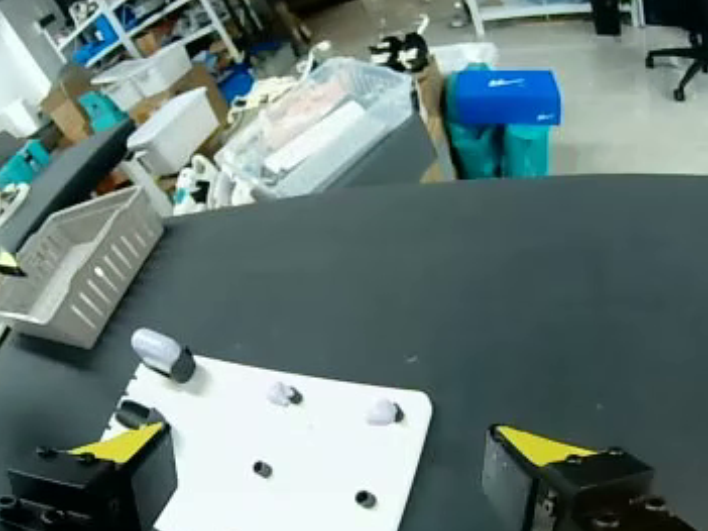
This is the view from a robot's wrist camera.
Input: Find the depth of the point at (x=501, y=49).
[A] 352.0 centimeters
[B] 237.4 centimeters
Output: B
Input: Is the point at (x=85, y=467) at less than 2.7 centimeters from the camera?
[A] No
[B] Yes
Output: A
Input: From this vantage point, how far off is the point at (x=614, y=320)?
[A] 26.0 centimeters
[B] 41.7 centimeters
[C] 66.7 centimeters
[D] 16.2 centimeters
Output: A
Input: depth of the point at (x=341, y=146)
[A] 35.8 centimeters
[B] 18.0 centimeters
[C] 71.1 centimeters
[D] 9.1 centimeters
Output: C
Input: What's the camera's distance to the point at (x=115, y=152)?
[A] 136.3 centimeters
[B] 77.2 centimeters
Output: A
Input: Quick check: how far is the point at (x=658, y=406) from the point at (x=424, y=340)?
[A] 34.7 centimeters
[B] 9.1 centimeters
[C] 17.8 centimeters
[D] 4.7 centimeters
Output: C
